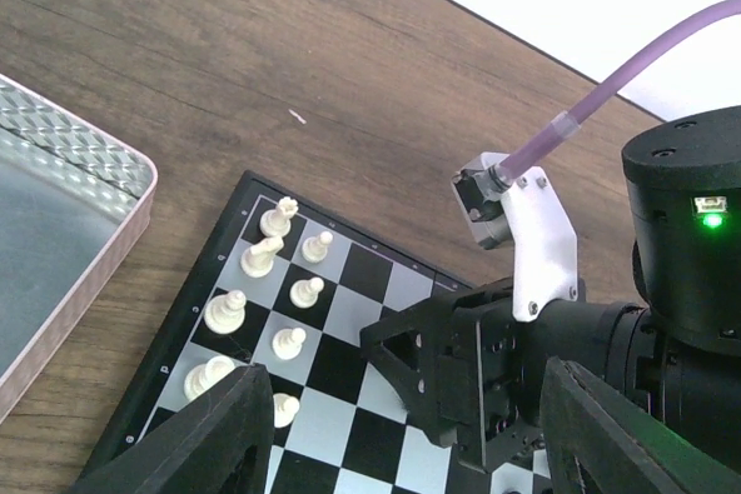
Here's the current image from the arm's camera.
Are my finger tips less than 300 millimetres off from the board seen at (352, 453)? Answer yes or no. Yes.
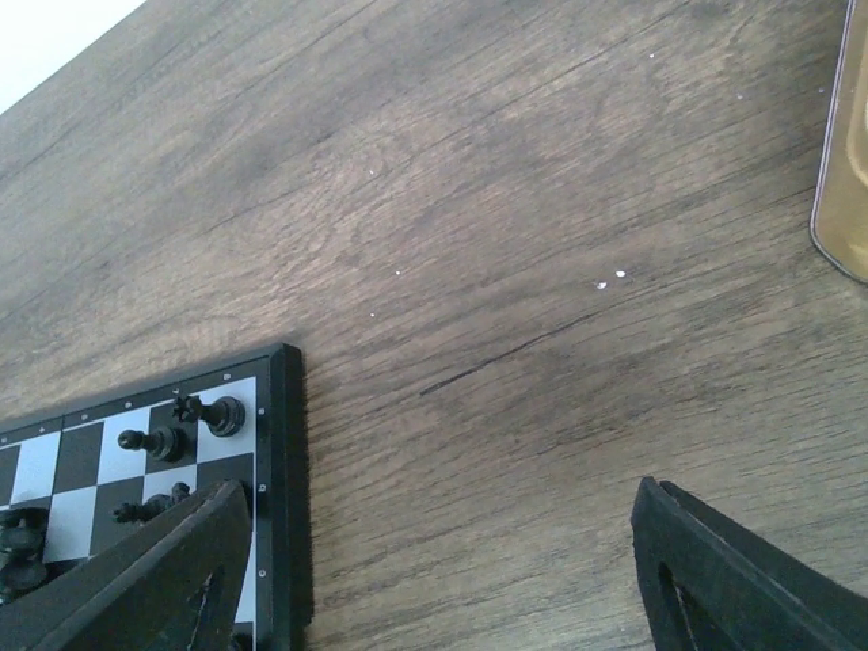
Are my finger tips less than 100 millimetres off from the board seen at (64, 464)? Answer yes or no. No.
